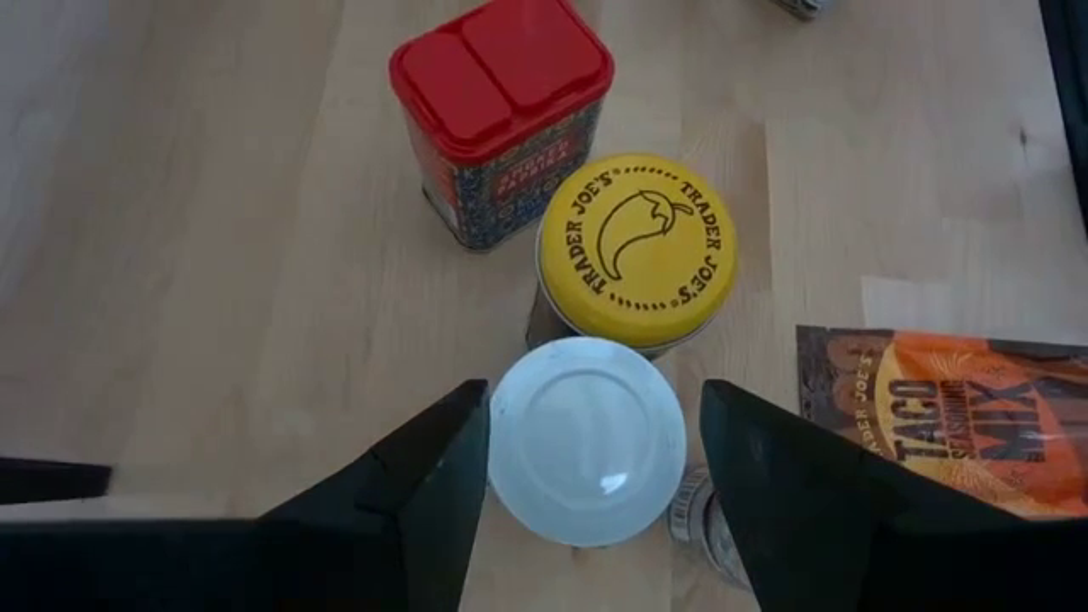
Query: Which of the white-lidded jar at x=587, y=441 or the yellow-lidded jar at x=636, y=252 has the larger y coordinate if y increases downward in the image?
A) the yellow-lidded jar
B) the white-lidded jar
Result: B)
Query: To stop the yellow-lidded jar at x=636, y=252 from being pushed sideways into the orange-brown packet at x=952, y=417, which side of the yellow-lidded jar at x=636, y=252 should a stopper go on, left or right, as the camera sees it?
A) left
B) right
Result: B)
Query: Suppose you list the objects from nearest to farthest relative to the camera. Is the yellow-lidded jar at x=636, y=252 listed earlier than the orange-brown packet at x=952, y=417?
A) yes
B) no
Result: A)
Query: When pixel columns are numbered from the left, which object has the smaller column index, the white-lidded jar at x=587, y=441 or the orange-brown packet at x=952, y=417?
A) the orange-brown packet
B) the white-lidded jar
Result: B)
